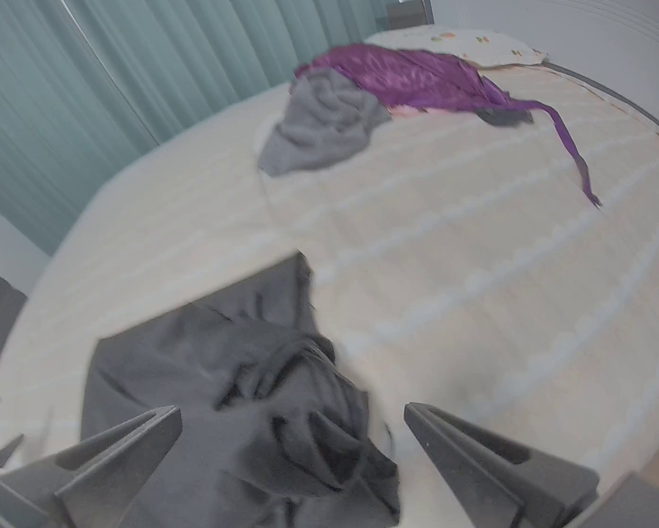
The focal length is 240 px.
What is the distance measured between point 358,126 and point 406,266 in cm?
24.7

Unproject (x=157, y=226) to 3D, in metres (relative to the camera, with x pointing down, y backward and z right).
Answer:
(-0.078, -0.388, -0.317)

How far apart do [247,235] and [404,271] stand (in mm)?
185

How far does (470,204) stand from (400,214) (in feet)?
0.244

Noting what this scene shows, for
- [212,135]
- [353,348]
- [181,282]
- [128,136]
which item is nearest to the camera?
[353,348]

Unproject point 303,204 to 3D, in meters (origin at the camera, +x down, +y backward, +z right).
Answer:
(-0.074, -0.300, -0.031)

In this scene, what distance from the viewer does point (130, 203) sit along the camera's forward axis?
55.2cm

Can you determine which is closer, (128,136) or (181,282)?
(181,282)

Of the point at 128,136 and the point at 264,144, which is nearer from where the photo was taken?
the point at 264,144

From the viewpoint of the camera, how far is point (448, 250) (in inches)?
8.37

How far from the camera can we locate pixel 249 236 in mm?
286

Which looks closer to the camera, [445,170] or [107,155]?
[445,170]

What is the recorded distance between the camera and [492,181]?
0.844 feet

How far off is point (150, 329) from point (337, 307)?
0.663 ft

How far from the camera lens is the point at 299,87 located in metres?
0.328

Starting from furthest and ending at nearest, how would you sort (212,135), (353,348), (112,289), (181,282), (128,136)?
(128,136) → (212,135) → (112,289) → (181,282) → (353,348)

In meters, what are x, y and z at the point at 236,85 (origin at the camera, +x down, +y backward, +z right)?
(-1.044, -1.182, -0.489)

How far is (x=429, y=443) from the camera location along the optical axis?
0.233 ft

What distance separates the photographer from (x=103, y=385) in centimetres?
17.2

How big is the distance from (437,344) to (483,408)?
53 millimetres

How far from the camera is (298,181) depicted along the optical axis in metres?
0.339

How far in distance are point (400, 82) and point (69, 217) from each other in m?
2.314

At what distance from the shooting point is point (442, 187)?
0.266 m
